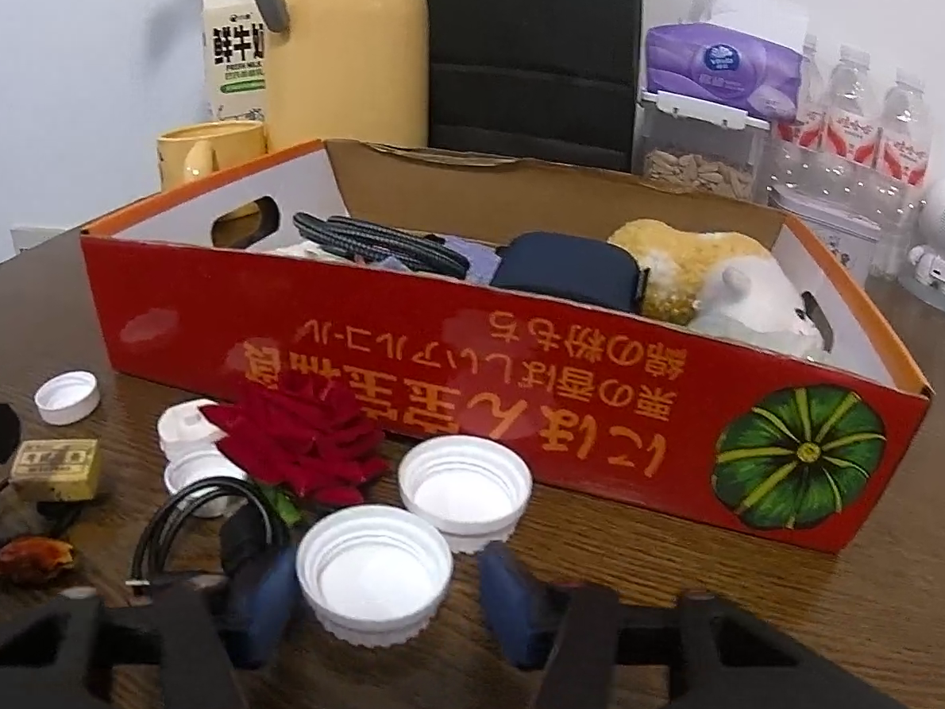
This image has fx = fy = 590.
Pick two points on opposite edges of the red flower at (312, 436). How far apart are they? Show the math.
True size ≈ 5.4 cm
Opposite edges: (233, 403), (386, 468)
Size in the image = sqrt((386 - 233)^2 + (468 - 403)^2) = 166 px
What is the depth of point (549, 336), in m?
0.17
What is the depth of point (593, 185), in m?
0.34
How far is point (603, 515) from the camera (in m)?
0.19
